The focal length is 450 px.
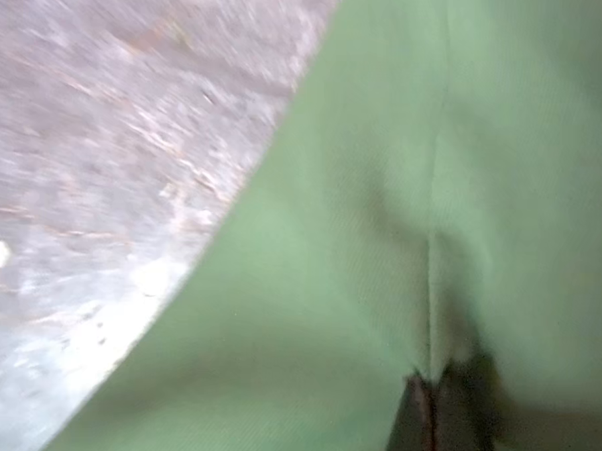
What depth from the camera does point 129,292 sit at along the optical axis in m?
0.158

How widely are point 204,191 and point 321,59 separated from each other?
2.09 inches

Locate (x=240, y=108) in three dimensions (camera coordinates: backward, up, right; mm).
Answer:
(-150, 36, -18)

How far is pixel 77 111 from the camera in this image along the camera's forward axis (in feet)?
0.535

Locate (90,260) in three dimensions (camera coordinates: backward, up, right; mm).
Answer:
(-161, -8, -60)

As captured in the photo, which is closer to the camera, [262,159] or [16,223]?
[262,159]

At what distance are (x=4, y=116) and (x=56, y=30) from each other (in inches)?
1.18

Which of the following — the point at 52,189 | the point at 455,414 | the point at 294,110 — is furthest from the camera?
the point at 52,189

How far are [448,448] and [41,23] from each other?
0.558ft

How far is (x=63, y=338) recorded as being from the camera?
163 mm

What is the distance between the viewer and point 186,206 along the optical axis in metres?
0.154

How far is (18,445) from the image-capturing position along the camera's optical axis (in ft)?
0.545

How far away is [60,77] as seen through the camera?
0.165 metres

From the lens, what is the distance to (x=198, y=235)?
15.3cm

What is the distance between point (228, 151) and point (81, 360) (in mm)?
71

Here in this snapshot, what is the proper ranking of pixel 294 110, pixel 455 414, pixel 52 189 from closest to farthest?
1. pixel 455 414
2. pixel 294 110
3. pixel 52 189

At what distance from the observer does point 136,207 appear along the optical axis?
15.8 centimetres

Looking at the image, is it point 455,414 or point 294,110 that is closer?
point 455,414

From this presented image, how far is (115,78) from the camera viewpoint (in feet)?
0.525

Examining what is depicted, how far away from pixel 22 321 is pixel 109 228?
3.5cm

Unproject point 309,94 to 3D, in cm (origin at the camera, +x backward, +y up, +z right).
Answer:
(-14.2, 3.9, 0.3)
